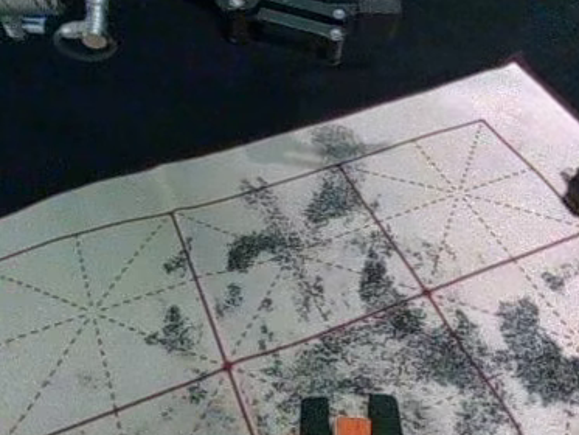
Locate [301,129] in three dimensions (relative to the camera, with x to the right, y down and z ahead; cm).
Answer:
(0.8, -5.3, 37.3)

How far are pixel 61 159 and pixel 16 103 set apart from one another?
0.229 ft

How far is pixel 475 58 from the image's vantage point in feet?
1.36

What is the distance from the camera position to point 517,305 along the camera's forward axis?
278mm

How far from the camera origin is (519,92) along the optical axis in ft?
1.26

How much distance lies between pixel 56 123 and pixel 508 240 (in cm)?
27.7

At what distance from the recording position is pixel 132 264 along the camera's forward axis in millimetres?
306

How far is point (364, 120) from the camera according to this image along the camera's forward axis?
37.6cm

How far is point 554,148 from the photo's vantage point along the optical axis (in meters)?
0.35

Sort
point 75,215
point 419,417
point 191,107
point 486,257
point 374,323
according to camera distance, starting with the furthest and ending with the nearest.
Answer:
point 191,107, point 75,215, point 486,257, point 374,323, point 419,417

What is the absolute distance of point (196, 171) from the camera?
352 mm

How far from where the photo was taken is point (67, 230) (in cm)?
32.4

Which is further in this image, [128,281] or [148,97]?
[148,97]

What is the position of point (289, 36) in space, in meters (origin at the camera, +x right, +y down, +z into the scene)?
(0.000, -0.074, 0.251)

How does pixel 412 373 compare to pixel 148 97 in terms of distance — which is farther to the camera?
pixel 148 97

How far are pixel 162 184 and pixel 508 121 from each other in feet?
0.69

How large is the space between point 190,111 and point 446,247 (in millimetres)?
185

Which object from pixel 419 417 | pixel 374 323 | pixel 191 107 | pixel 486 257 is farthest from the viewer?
pixel 191 107

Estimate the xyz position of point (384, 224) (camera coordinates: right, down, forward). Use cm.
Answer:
(5.0, 0.4, 31.7)

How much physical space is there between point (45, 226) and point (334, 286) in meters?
0.16

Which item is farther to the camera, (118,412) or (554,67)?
(554,67)

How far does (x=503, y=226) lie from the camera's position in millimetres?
311

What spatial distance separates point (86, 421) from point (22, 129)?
0.677 feet
